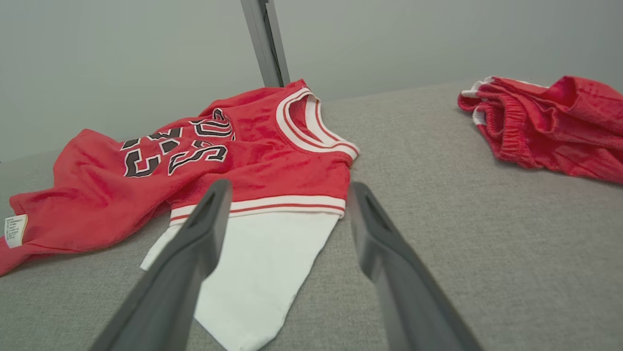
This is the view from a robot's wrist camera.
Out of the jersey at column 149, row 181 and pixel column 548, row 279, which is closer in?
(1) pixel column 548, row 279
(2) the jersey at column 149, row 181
1

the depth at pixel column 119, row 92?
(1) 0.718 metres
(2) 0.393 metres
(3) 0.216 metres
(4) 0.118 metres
1

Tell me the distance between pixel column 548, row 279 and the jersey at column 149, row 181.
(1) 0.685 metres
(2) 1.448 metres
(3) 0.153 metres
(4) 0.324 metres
4

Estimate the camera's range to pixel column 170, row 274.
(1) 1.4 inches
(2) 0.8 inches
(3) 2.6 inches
3

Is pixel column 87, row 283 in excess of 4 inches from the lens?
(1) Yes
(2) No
1

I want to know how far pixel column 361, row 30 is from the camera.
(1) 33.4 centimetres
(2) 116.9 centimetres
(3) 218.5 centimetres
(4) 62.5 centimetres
4

